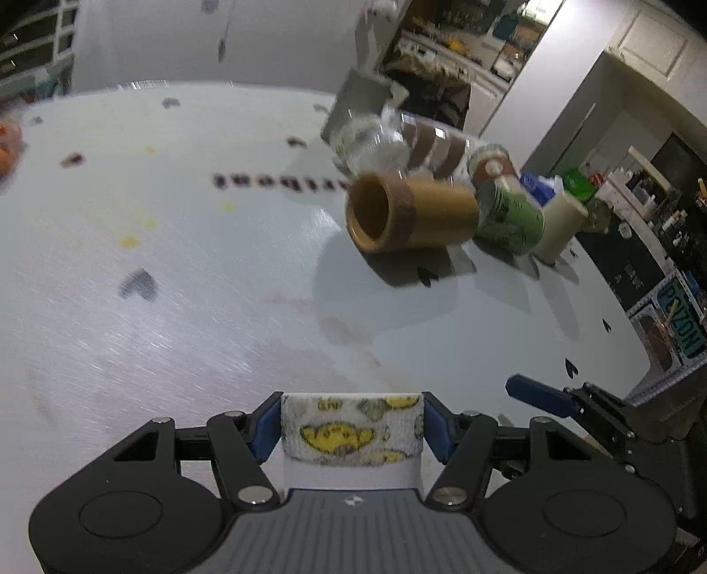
Prompt: How far away does the point at (543,139) sit from the point where this was shot?
(A) 271.8 cm
(B) 141.6 cm
(C) 521.5 cm
Response: B

Prompt: is the point at (172,534) further away than 8.2 cm from cam
(A) Yes
(B) No
Response: B

Prompt: Is it the case that the point at (577,104) is closer to the camera than the point at (165,394)?
(A) No
(B) Yes
Response: A

Prompt: Quick one: depth of the point at (153,321)?
(A) 3.0 cm
(B) 5.6 cm
(C) 10.4 cm
(D) 19.2 cm
Response: D

Prompt: The point at (115,170) and the point at (614,371): which of them is farther from the lens?
(A) the point at (115,170)
(B) the point at (614,371)
Response: B

